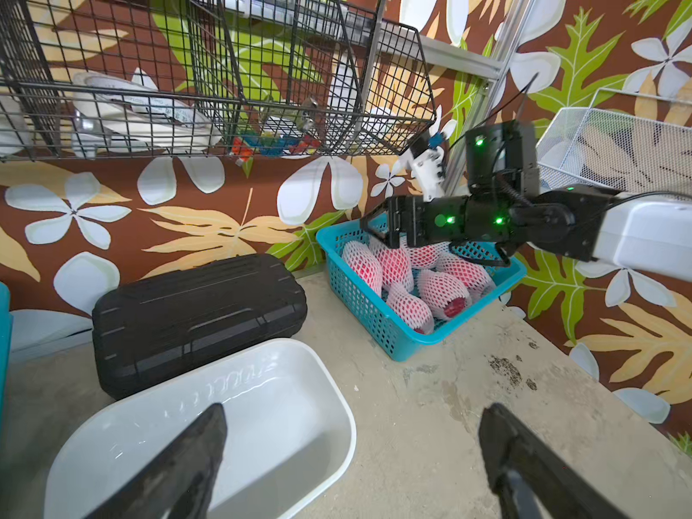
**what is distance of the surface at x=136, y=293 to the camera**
About 381 millimeters

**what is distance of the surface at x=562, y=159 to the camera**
About 541 millimeters

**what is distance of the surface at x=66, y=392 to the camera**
About 344 millimeters

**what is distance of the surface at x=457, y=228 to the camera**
About 354 millimeters

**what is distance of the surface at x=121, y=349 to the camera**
About 323 millimeters

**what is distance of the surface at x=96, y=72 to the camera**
About 283 millimeters

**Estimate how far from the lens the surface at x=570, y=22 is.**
About 496 millimeters

